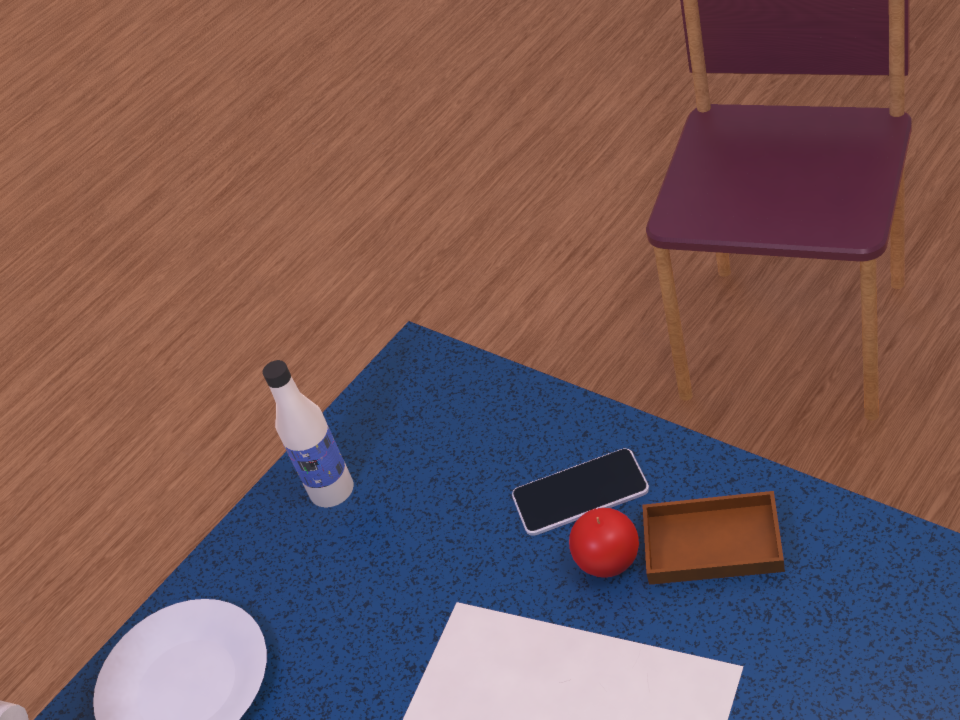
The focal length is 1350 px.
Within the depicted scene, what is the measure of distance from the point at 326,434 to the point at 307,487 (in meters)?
0.092

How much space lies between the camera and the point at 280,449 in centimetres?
299.7

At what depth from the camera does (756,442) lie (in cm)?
271.7

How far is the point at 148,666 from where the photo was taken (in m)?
1.629

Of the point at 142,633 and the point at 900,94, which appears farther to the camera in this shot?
the point at 900,94

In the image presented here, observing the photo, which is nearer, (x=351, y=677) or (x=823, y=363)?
(x=351, y=677)

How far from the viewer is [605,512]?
1554 millimetres

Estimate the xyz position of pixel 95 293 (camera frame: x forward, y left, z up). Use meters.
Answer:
(3.541, 1.009, 0.175)

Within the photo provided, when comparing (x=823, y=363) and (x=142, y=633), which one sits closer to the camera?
(x=142, y=633)

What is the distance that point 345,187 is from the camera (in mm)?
3623

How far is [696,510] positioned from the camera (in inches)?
63.29

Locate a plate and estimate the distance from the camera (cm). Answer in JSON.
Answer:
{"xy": [184, 665], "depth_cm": 161.9}

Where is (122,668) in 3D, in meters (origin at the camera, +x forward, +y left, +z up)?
(1.622, 0.430, -0.371)

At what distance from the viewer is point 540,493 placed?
1676 mm

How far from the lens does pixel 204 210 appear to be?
3692 millimetres

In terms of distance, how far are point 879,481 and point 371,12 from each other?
2.385 meters

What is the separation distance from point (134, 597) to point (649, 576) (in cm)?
156.4

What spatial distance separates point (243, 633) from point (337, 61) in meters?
2.753

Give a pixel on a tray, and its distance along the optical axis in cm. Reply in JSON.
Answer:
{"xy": [712, 538], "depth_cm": 157.9}
